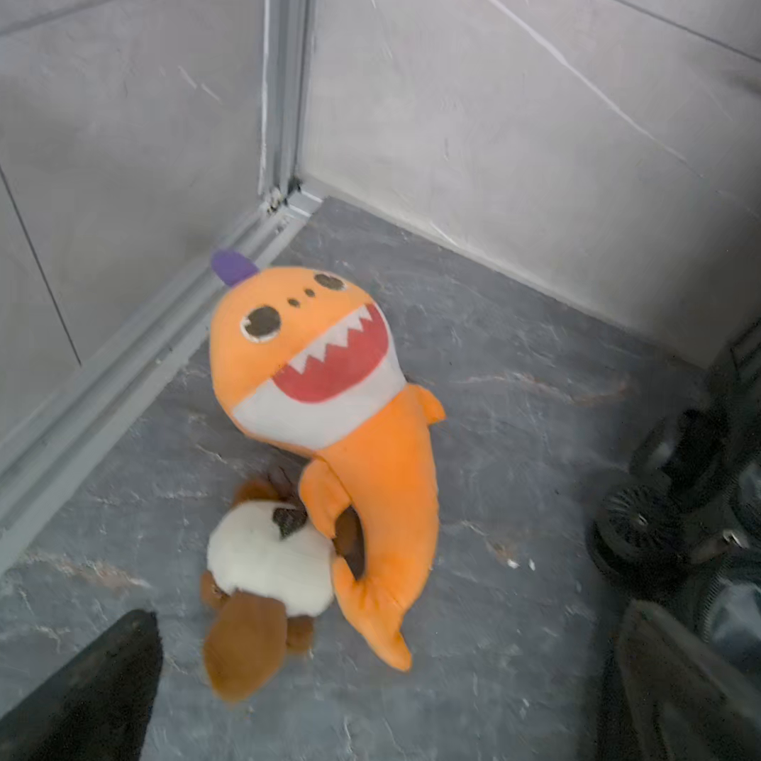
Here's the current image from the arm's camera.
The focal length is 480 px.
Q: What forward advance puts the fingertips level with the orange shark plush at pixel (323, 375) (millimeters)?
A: 177
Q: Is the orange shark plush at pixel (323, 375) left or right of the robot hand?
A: left
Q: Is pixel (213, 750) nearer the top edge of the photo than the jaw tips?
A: no
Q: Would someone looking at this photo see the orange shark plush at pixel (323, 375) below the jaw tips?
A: no
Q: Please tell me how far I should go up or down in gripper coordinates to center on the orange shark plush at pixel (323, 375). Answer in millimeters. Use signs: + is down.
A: 34
